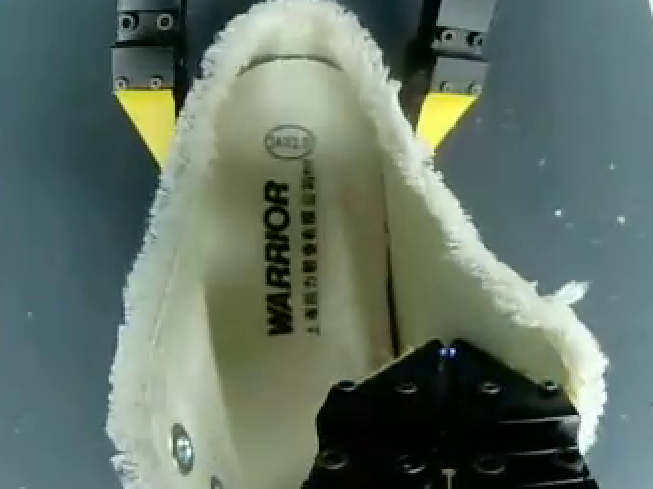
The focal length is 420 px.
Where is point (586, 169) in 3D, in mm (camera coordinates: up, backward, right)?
(37, -186, 133)

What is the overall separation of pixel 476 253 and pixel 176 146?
84mm

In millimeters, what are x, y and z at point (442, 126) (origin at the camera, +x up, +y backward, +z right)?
(42, -140, 40)

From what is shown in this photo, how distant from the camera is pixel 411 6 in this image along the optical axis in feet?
0.56

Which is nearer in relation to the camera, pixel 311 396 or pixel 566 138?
pixel 311 396

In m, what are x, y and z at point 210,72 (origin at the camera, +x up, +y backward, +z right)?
(0.049, -0.116, -0.037)

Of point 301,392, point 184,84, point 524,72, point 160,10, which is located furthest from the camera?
point 524,72

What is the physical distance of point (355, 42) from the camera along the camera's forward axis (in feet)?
0.40

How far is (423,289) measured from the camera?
0.12 metres

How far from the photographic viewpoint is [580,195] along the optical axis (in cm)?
18.5

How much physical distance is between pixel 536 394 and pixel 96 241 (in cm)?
16.2

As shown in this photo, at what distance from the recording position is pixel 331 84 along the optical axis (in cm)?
13.8

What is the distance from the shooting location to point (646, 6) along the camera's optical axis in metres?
0.20

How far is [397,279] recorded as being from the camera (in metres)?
0.14

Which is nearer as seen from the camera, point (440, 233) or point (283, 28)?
point (440, 233)

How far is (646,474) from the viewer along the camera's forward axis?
19.6 cm

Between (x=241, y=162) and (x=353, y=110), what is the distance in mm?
42

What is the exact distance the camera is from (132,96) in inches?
4.32

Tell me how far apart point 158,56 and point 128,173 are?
65 millimetres

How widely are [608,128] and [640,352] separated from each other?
137mm

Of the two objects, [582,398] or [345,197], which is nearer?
[582,398]

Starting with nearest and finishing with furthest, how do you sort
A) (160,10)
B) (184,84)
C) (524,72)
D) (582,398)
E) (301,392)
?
(582,398), (160,10), (184,84), (301,392), (524,72)

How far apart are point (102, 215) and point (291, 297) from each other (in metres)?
0.09
